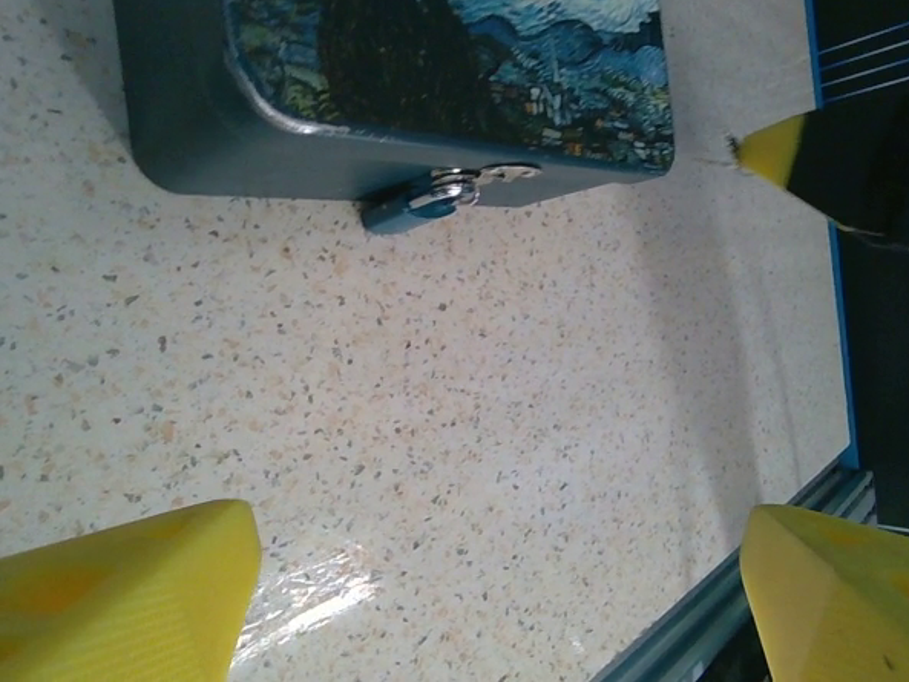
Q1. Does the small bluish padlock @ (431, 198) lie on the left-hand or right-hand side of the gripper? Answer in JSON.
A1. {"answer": "left"}

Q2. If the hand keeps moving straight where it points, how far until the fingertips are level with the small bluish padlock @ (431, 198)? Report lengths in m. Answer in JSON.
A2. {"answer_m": 0.124}

